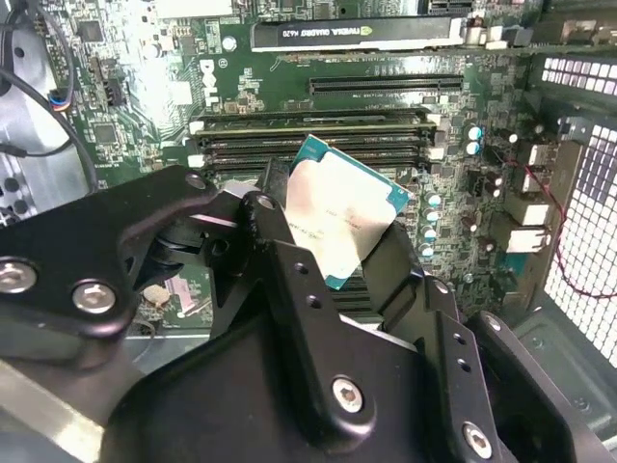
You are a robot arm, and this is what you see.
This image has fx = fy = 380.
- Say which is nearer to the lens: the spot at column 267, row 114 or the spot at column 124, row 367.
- The spot at column 124, row 367 is the nearer one.
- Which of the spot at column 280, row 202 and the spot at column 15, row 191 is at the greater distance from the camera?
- The more distant is the spot at column 15, row 191.
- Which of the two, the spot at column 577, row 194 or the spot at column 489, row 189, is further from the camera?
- The spot at column 489, row 189 sits farther back.
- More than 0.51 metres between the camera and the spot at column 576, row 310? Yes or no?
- no
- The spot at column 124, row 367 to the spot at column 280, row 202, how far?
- Estimated: 0.069 metres.
